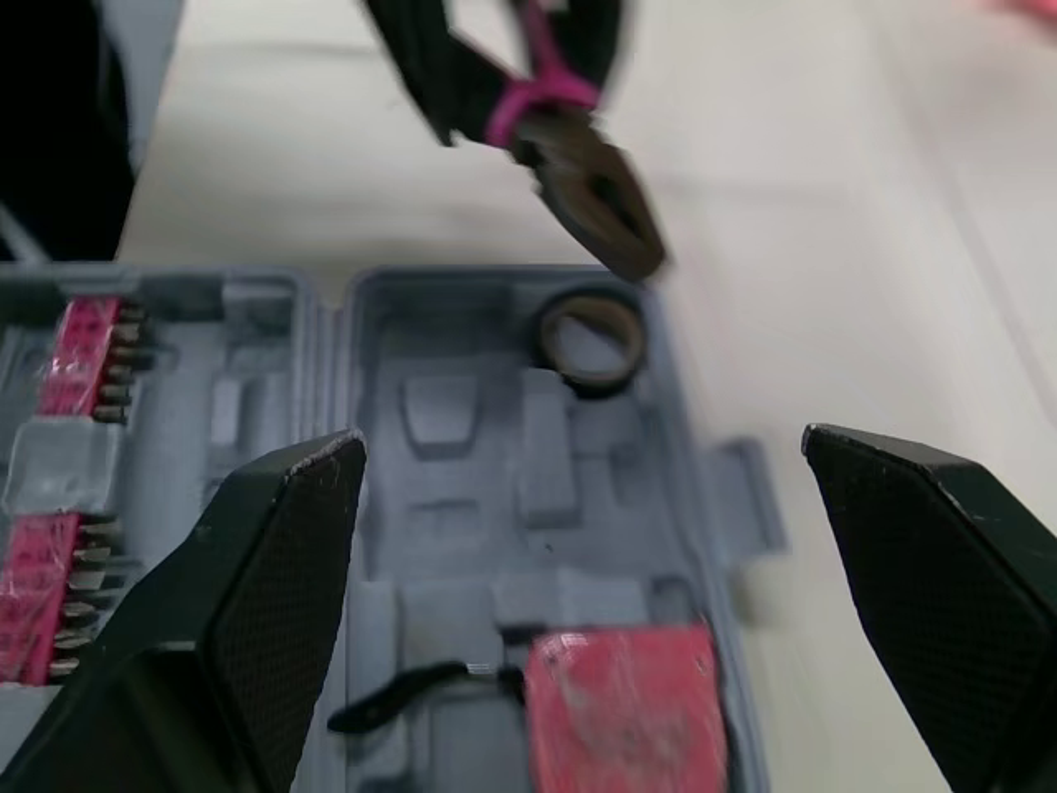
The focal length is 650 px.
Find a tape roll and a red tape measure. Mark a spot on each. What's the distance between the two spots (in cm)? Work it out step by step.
Tape roll: at (595, 337), depth: about 24.8 cm
Red tape measure: at (618, 727), depth: about 18.0 cm
Offset across the image: about 11.5 cm
Depth offset = 24.8 - 18.0 = 6.8 cm
Total distance = sqrt(offset across the image^2 + depth offset^2) = sqrt(11.5^2 + 6.8^2) = 13.4 cm
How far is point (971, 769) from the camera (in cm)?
6.6
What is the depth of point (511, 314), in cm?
24.9
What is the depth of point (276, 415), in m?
0.218
